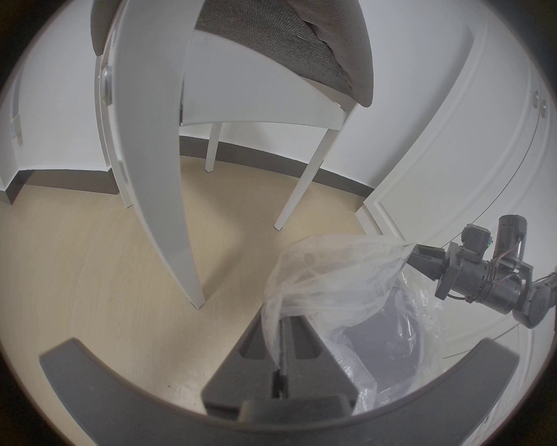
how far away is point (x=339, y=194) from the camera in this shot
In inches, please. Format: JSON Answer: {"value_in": 34.4}
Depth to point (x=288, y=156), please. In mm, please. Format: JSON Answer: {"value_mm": 694}
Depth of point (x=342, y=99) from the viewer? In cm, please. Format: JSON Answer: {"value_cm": 22.9}
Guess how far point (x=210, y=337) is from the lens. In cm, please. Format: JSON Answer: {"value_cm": 25.2}
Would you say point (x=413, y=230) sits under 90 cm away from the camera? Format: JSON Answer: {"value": true}
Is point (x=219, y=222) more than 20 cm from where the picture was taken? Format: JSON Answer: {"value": true}
